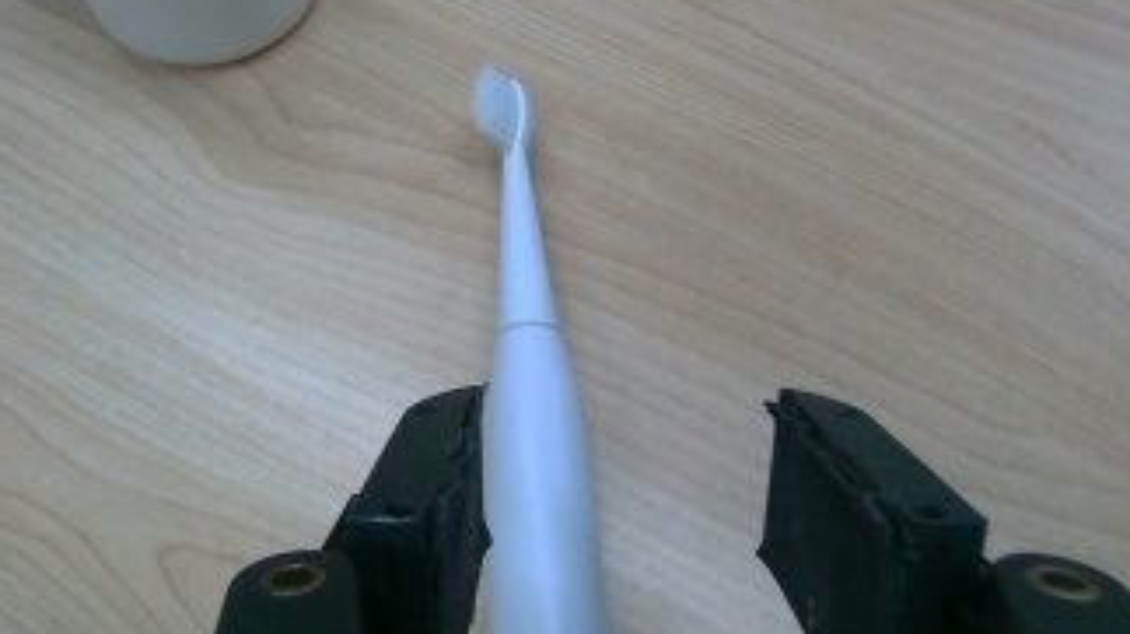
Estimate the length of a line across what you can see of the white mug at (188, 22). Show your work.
Physical size: about 5.6 cm
Edges: (99, 22), (299, 22)
Apparent size = 299 - 99 = 200 px
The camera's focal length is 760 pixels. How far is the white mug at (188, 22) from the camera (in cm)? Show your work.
Distance = focal length * physical size / apparent size = 760 * 5.6 / 200 = 21.3 cm
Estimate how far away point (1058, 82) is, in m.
0.229
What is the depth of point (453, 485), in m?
0.082
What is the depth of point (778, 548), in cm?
9.8
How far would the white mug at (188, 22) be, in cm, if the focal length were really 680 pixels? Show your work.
Distance = focal length * physical size / apparent size = 680 * 5.6 / 200 = 19.0 cm
